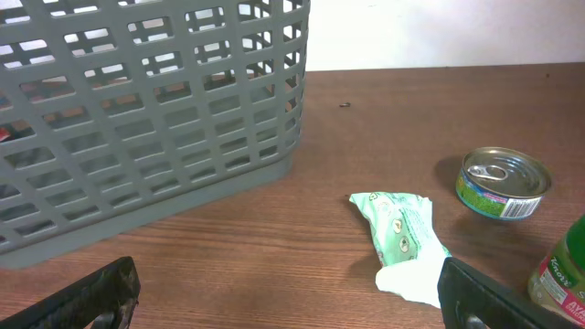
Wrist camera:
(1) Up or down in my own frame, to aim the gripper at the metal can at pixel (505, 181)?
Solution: Down
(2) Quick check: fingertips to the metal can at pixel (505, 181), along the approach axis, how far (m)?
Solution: 0.182 m
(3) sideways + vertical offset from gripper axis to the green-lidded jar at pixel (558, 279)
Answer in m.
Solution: Right 0.176 m; down 0.079 m
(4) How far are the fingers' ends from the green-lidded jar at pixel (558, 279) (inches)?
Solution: 8.2 in
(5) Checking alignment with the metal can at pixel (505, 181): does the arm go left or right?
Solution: Right
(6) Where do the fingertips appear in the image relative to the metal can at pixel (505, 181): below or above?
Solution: Below
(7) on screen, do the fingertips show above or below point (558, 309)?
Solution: Above
